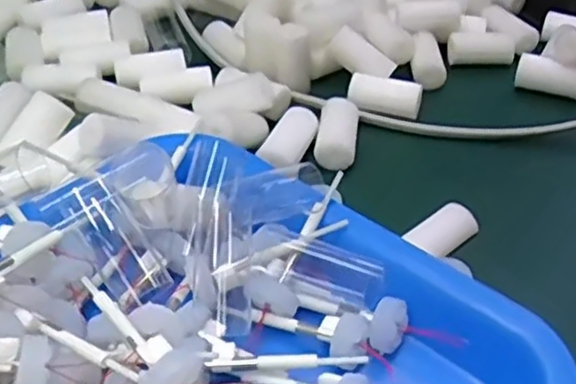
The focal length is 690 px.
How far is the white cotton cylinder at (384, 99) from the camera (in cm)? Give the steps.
Endpoints: (348, 88), (421, 102)
Real size ≈ 4.2 cm
Size in the image = √((421 - 348)² + (102 - 88)²) = 74 px
Depth = focal length × real size / size in the image = 690 × 4.2 / 74 = 39.2 cm
